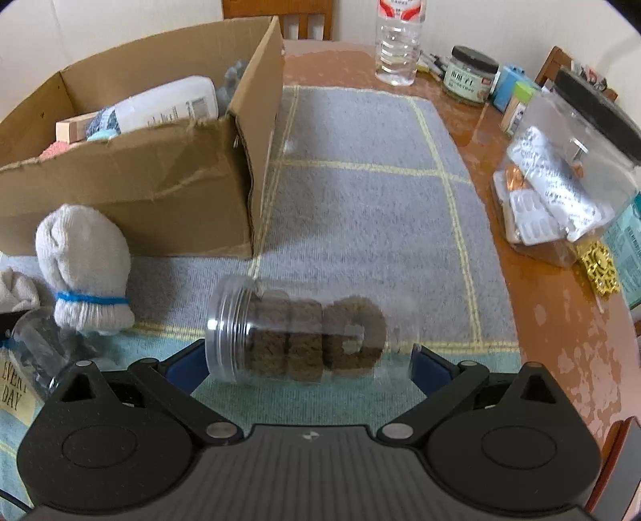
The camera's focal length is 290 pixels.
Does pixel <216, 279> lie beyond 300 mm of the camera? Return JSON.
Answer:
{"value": false}
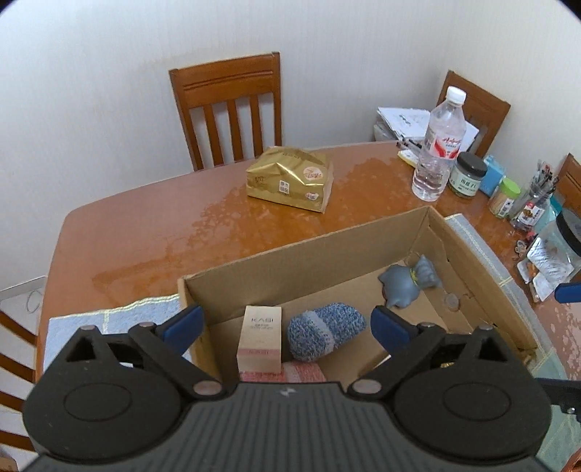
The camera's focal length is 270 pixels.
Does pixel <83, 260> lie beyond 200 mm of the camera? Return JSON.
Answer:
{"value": true}
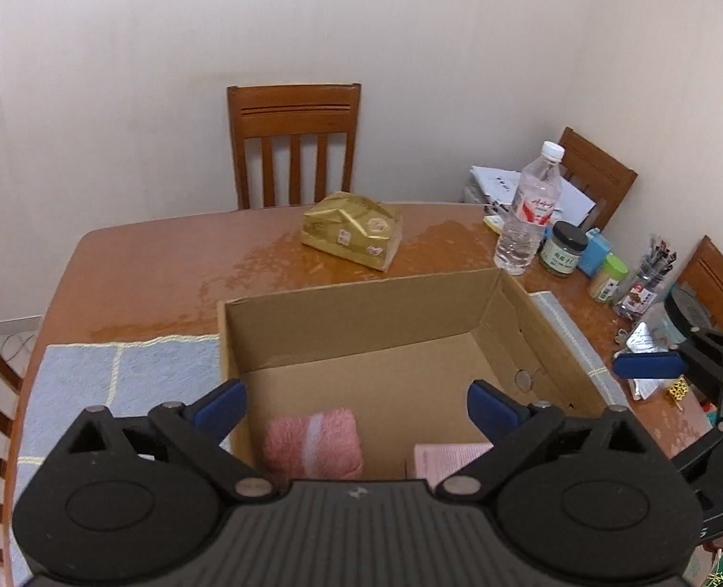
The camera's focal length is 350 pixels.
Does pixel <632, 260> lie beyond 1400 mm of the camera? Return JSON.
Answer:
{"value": false}
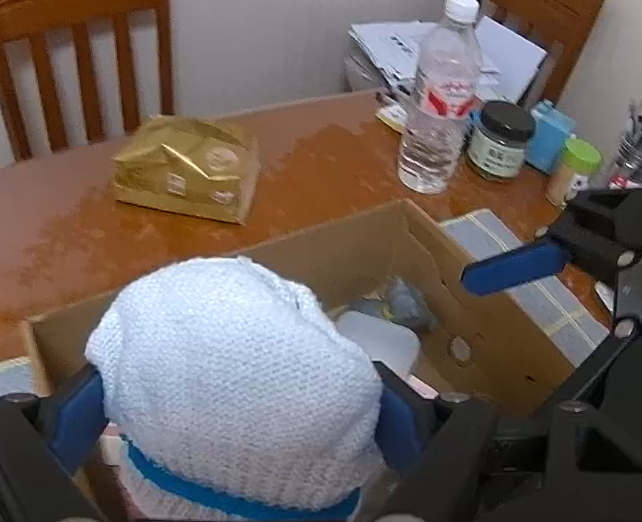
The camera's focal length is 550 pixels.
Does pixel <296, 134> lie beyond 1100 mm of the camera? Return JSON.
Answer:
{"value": false}
